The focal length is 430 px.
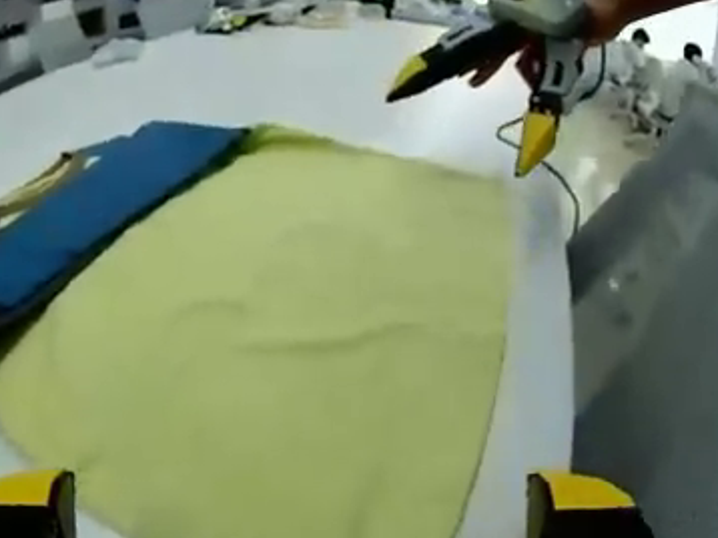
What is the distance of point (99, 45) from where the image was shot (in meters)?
1.921

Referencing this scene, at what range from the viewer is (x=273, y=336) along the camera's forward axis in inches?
8.25

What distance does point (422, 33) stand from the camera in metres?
1.365

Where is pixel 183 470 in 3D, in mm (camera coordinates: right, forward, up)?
(-69, 146, -81)

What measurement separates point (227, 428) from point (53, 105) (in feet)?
2.376

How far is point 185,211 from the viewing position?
11.62 inches

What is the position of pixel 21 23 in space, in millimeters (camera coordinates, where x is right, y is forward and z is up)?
(-2093, 1745, 1650)

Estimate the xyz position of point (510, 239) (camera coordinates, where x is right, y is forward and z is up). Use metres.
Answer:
(0.113, 0.304, 0.022)

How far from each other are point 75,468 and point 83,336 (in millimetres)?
81

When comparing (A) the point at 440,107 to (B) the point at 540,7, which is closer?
(B) the point at 540,7

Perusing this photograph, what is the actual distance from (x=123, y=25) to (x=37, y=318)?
3.087 m

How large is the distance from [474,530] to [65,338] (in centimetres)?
22.1

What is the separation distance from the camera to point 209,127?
39.4 centimetres

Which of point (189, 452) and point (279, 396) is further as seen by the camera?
point (279, 396)

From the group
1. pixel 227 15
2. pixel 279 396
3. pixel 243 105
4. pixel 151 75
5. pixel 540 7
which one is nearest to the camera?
pixel 279 396

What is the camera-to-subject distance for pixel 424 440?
0.560ft

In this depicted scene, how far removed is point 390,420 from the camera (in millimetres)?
178

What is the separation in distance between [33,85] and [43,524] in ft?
3.743

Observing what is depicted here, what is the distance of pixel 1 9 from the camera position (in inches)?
61.06

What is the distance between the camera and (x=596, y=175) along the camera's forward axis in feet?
8.426

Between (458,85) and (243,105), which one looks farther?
(458,85)

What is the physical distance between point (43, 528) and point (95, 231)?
0.816 ft

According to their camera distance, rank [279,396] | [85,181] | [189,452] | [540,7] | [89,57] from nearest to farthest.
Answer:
[189,452] < [279,396] < [540,7] < [85,181] < [89,57]
